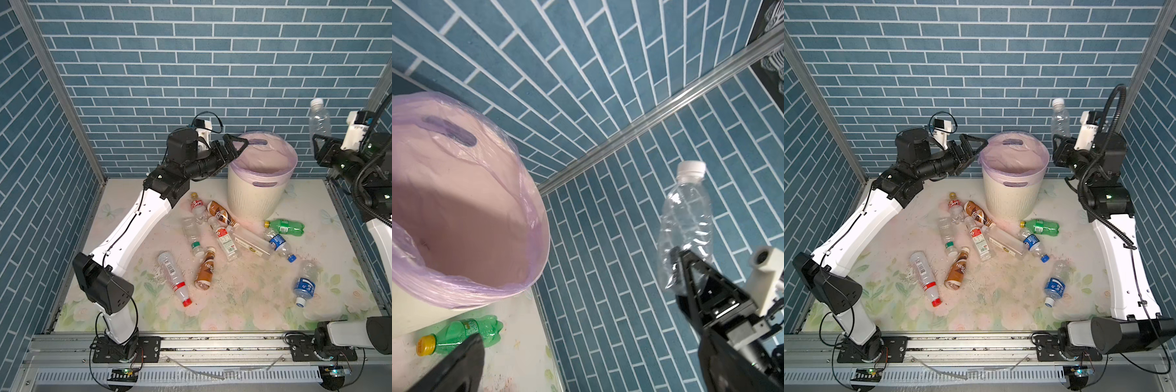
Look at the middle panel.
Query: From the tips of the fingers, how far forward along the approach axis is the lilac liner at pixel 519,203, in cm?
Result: 29.9
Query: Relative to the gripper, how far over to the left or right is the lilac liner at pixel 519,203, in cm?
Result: left 12.3
